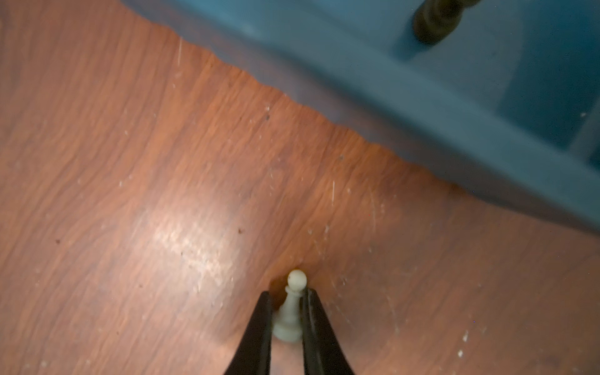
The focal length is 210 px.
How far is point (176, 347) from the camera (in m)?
0.101
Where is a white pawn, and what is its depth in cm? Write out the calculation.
Location: (290, 312)
Edges: (285, 341), (293, 270)
Apparent size = sqrt((293 - 285)**2 + (341 - 270)**2) = 71 px
Real size ~ 3.0 cm
Depth = focal length * real size / apparent size = 210 * 3.0 / 71 = 8.9 cm
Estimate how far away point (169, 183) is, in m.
0.096
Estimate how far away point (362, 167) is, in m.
0.095
